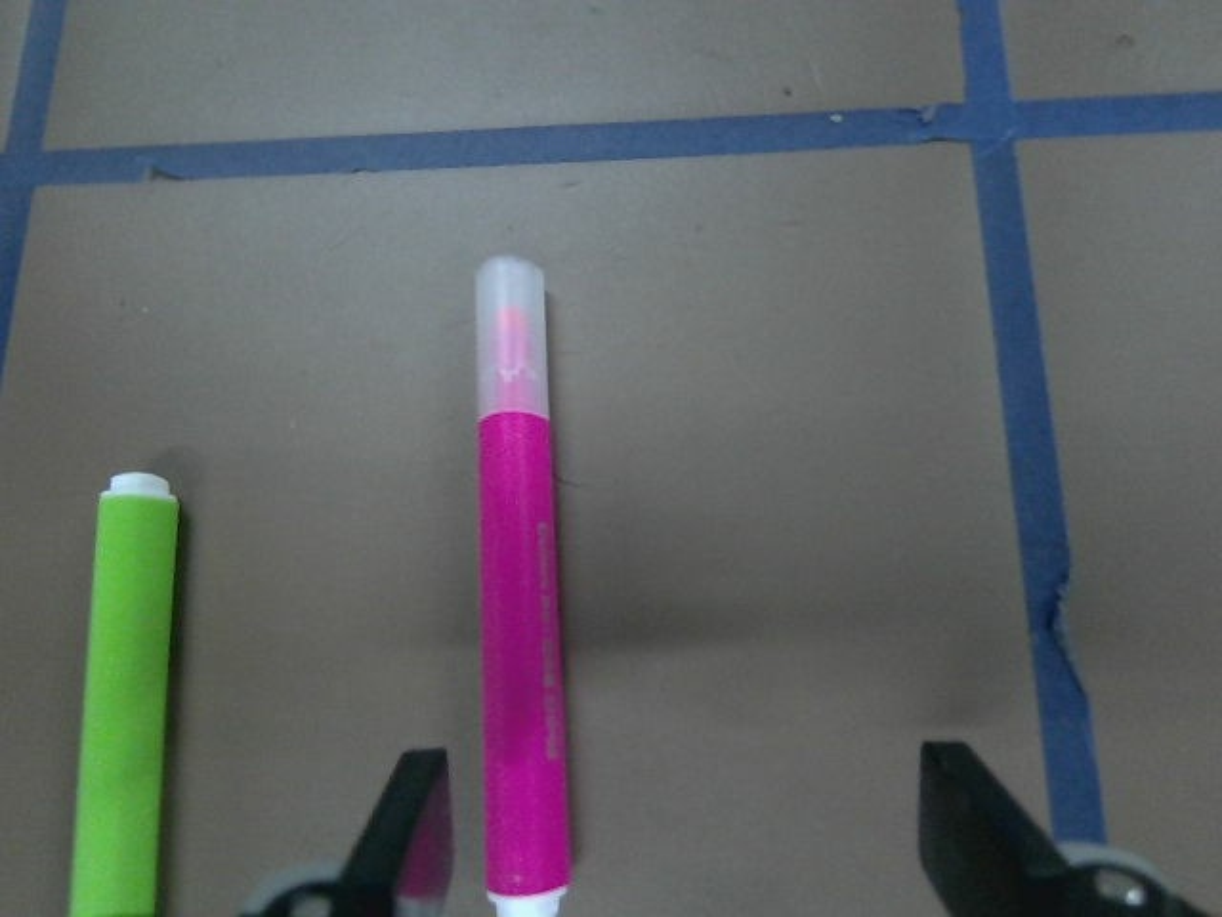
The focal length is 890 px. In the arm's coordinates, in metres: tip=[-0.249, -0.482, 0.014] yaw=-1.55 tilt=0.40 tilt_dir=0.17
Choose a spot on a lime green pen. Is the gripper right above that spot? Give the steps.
Lime green pen: pixel (128, 688)
Spot straight below the gripper: (680, 771)
Error right in the image ~ -0.113 m
Error up in the image ~ 0.018 m
Image right, in the arm's axes = (cos(yaw), sin(yaw)) = (cos(-1.55), sin(-1.55)) = (0.021, -1.000)
Image up, in the arm's axes = (-sin(yaw), cos(yaw)) = (1.000, 0.021)
Move = error right * image right + error up * image up = -0.113 * (0.021, -1.000) + 0.018 * (1.000, 0.021) = (0.016, 0.113) m
New position = tip + move = (-0.249, -0.482) + (0.016, 0.113) = (-0.233, -0.369) m
Length of the move = sqrt(0.016**2 + 0.113**2) = 0.114 m
Lined up (within 0.02 m)? 0.114 >= 0.02, so no
